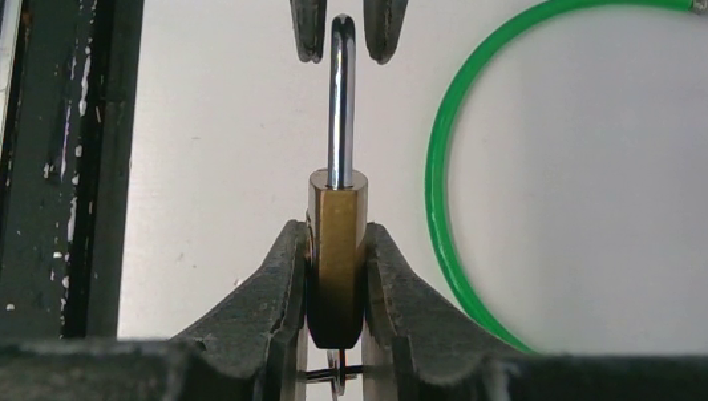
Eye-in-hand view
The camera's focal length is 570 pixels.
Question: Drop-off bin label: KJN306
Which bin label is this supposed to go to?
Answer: It goes to the bin labelled KJN306.

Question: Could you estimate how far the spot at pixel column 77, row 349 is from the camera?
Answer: Maybe 35 millimeters.

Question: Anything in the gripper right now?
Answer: Yes, it's gripping a brass-coloured padlock by its body.

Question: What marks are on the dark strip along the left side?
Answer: It has pale, whitish scuffs and specks scattered along it.

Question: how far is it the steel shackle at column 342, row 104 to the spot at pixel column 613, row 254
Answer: I'd say 315 millimeters.

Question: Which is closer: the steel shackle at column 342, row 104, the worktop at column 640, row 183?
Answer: The steel shackle is closer.

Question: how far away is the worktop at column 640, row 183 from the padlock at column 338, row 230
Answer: My estimate is 341 millimeters.

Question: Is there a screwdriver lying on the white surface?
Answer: No, there's no screwdriver in view.

